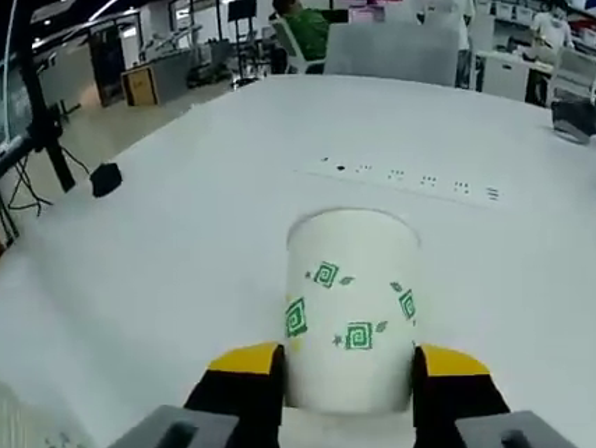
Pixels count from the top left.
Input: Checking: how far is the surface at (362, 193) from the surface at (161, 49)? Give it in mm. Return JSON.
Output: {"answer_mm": 5332}
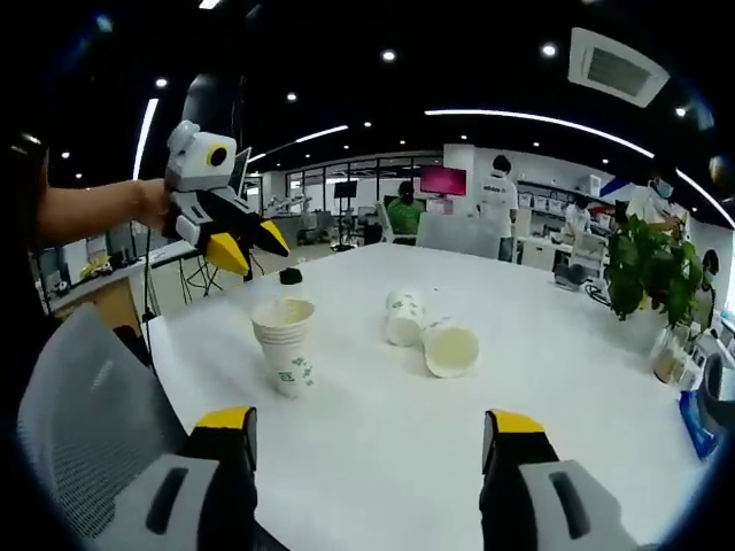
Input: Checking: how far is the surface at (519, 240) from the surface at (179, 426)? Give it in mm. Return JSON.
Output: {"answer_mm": 2978}
